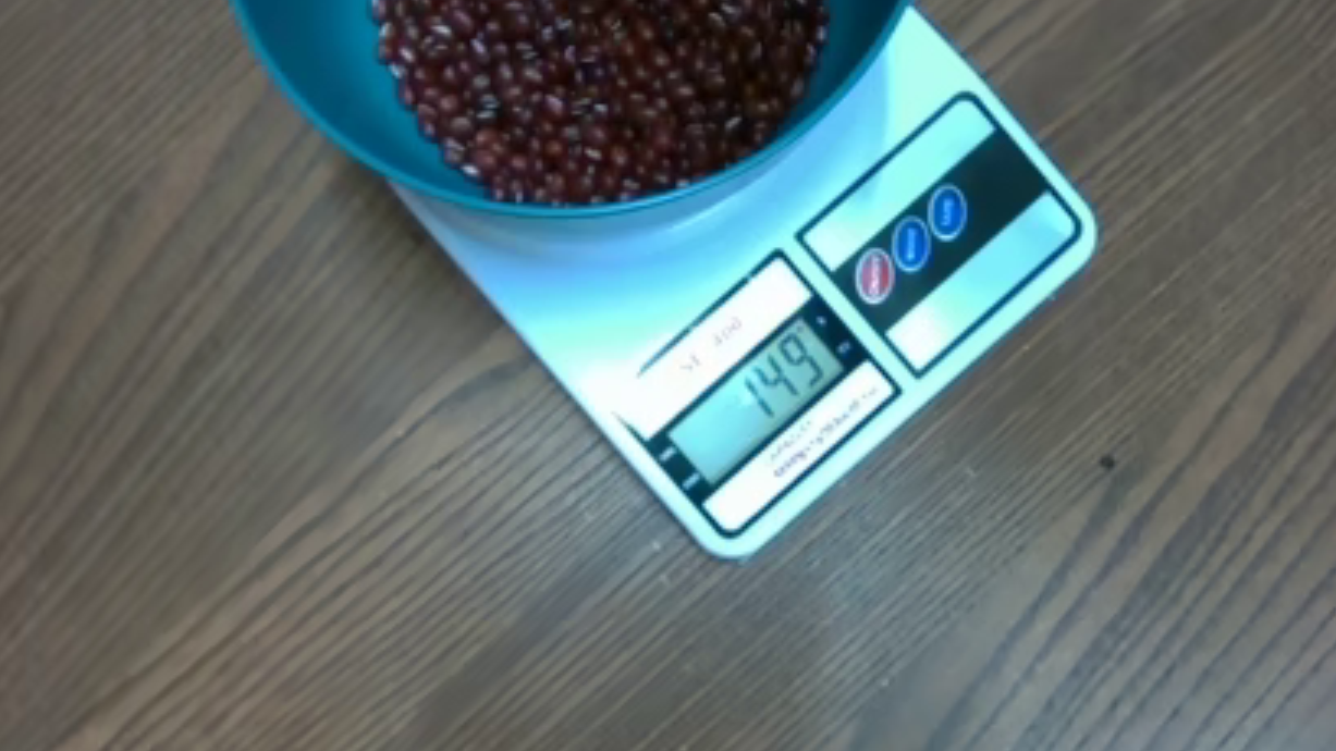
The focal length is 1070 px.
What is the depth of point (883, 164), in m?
0.313
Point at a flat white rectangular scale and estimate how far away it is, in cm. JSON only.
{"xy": [837, 315], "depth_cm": 31.3}
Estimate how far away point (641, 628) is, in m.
0.326
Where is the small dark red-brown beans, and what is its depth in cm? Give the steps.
Position in the image: (602, 37)
Opposite edges: (380, 45), (821, 45)
Size in pixels = 821 − 380 = 441 px
Actual size ≈ 12.2 cm
Distance = focal length × actual size / size in pixels = 1070 × 12.2 / 441 = 29.6 cm
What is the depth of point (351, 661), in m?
0.330
